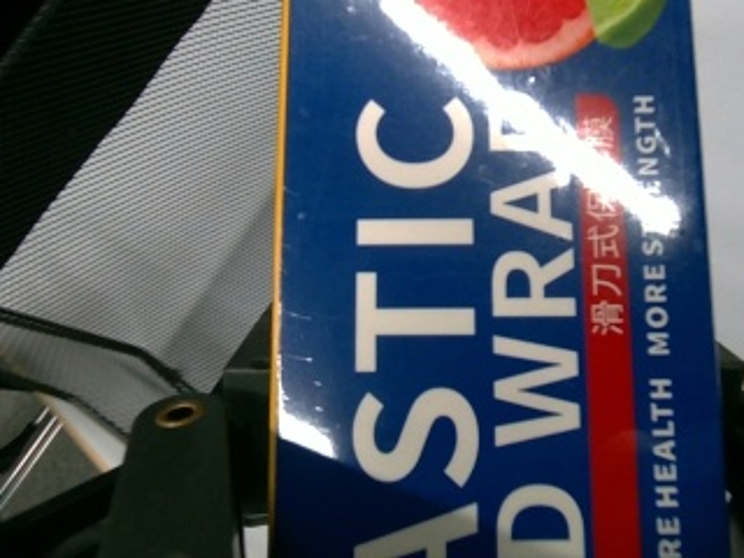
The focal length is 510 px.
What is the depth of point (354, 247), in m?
0.067
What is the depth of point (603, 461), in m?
0.063
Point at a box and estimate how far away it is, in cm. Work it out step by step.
Pixel: (484, 280)
Opposite edges: (275, 279), (710, 279)
Size in the image = 710 - 275 = 435 px
Real size: about 5.6 cm
Distance from the camera = focal length * real size / size in the image = 510 * 5.6 / 435 = 6.6 cm
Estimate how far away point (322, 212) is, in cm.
6.7
